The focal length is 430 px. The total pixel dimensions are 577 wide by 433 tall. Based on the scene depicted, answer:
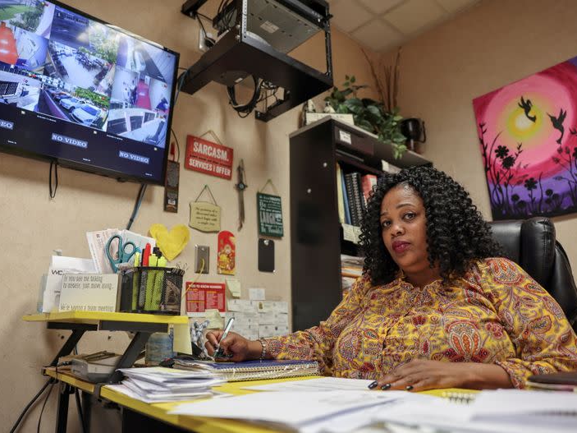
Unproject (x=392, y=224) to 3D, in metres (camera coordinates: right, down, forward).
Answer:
(0.34, 0.03, 1.38)

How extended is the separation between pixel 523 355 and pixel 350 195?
126 cm

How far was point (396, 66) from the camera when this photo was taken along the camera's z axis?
10.3 feet

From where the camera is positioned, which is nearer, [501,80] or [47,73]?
[47,73]

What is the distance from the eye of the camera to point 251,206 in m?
2.08

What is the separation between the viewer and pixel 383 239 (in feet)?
4.70

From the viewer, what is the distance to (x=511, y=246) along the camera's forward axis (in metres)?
1.36

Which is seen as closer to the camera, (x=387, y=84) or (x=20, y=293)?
(x=20, y=293)

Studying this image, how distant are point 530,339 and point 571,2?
2.17 m

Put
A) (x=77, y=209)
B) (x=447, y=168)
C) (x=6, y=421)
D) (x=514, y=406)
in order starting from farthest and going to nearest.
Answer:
(x=447, y=168) > (x=77, y=209) > (x=6, y=421) > (x=514, y=406)

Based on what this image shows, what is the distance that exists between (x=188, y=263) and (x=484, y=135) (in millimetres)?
1871

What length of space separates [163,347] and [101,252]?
1.09 feet

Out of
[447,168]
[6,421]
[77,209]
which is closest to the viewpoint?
[6,421]

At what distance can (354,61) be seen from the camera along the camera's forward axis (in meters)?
2.97

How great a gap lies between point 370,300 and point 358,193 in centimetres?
90

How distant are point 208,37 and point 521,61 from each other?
5.79 ft

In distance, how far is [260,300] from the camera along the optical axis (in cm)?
198

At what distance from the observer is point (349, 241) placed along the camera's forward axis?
2.07 m

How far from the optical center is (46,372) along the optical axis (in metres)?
1.25

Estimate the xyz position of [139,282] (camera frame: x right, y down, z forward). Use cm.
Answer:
(-36, 16, 103)

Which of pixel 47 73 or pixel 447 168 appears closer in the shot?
pixel 47 73

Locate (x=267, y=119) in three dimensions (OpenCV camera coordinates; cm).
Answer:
(-11, -51, 224)

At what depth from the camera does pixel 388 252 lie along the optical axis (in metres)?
1.48
